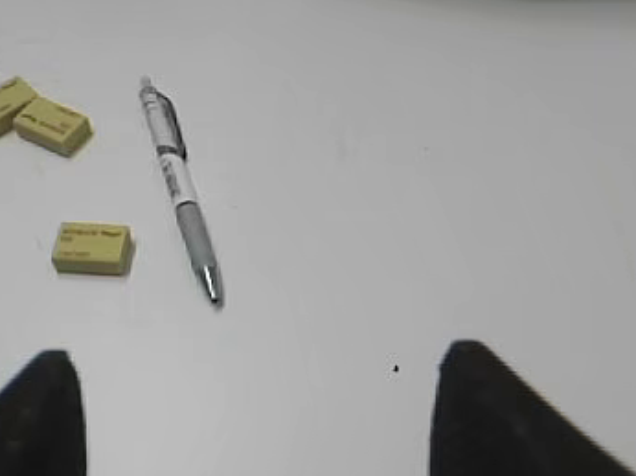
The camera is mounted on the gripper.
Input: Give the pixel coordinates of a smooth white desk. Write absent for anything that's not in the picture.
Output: (561, 190)
